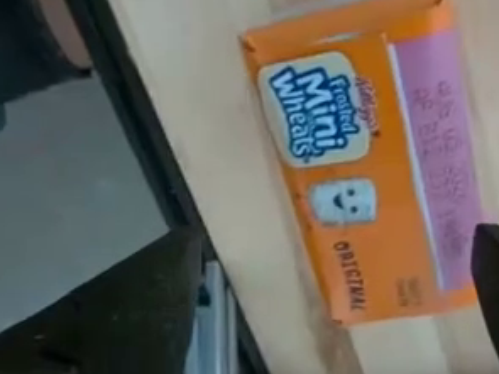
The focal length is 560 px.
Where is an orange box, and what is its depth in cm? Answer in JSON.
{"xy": [356, 65], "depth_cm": 10.8}
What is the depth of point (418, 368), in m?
0.288
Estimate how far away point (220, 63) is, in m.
0.247
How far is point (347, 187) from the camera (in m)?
0.118
